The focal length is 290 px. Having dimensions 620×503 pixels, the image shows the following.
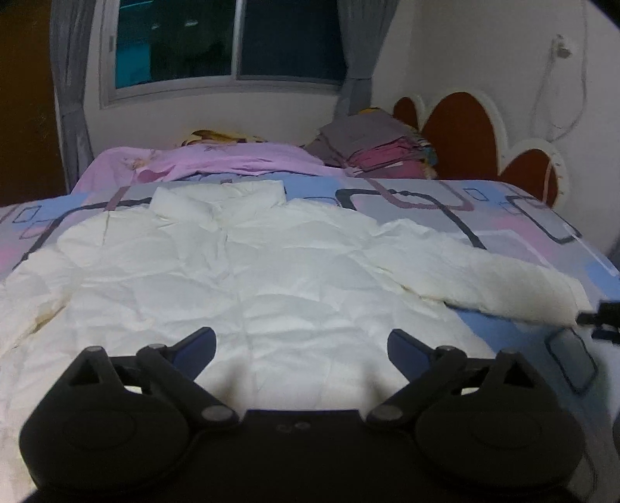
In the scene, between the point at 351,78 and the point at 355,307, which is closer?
the point at 355,307

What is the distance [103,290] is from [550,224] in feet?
3.311

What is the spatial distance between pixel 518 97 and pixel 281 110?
1.418 m

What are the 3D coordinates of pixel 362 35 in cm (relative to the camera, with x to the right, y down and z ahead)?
(38.0, -146.5, 141.4)

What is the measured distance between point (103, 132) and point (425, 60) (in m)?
2.150

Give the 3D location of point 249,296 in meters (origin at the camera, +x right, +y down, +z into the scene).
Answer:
(-0.055, 0.036, 0.289)

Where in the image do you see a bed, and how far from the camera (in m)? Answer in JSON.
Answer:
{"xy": [504, 217], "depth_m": 0.584}

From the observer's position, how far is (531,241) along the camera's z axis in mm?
503

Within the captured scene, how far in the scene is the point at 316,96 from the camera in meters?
1.703

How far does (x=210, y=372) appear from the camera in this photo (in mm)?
207

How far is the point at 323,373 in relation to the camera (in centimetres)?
20.6

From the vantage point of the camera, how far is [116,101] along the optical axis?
1310 millimetres

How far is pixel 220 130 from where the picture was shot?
1.557 meters

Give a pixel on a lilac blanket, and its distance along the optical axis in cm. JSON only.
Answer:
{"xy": [217, 161], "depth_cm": 70.4}

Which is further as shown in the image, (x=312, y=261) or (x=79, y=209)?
(x=79, y=209)

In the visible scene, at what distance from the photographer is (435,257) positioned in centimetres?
36.7

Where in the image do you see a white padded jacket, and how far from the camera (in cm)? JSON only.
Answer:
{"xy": [248, 263], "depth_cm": 33.3}

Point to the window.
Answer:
(233, 43)

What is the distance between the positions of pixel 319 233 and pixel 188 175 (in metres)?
0.442

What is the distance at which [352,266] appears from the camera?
1.117ft
